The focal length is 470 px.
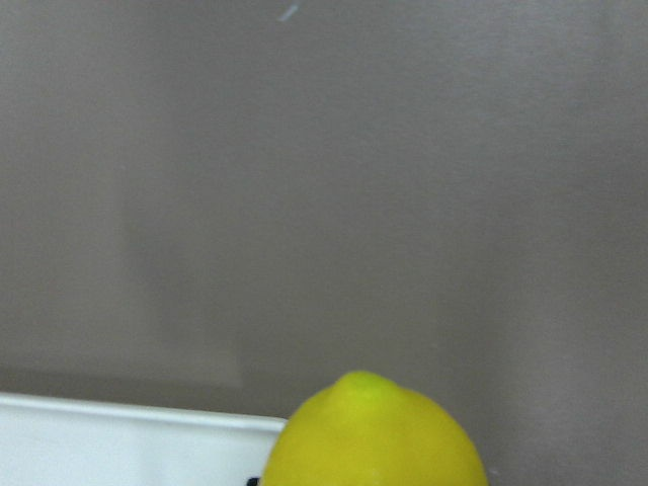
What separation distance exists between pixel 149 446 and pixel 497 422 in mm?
149

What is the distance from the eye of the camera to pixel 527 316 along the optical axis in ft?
0.59

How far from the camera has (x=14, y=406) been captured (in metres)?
0.22

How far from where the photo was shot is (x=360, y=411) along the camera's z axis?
0.420 ft

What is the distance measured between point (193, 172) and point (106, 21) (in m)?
0.08

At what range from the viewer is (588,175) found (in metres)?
0.18

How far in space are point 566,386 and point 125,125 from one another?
0.699 feet

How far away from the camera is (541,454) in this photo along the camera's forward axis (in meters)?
0.18

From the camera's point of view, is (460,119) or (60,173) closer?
(460,119)

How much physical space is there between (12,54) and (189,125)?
9.5cm

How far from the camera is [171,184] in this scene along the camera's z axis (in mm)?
205

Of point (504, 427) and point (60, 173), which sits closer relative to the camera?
point (504, 427)

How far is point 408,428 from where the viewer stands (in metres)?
0.12

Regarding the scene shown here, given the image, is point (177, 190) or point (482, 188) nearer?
point (482, 188)

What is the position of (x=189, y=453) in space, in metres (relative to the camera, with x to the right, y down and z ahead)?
(-0.059, 0.093, 0.205)

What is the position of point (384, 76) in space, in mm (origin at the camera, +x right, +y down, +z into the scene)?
(24, -66, 187)

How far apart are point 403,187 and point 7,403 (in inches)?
8.18

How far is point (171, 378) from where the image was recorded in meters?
0.21

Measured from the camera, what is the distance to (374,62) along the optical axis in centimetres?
18.7

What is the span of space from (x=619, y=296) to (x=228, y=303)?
0.508 feet

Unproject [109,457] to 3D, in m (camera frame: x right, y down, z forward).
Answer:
(-0.097, 0.098, 0.211)
